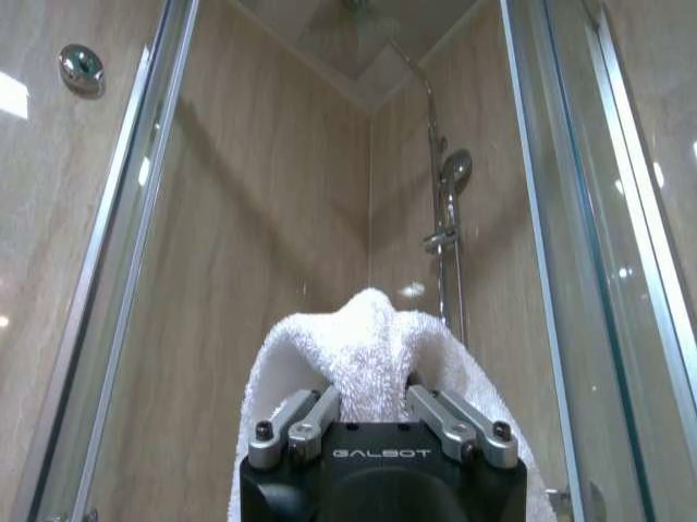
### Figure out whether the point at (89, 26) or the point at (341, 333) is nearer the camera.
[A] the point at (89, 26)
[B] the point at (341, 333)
[B] the point at (341, 333)

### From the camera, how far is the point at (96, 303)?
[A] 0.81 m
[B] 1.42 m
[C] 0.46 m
[C] 0.46 m

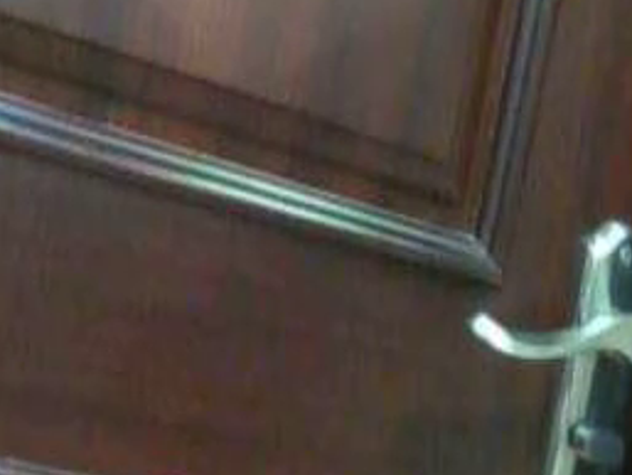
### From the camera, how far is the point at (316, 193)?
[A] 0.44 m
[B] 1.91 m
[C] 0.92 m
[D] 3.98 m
[A] 0.44 m

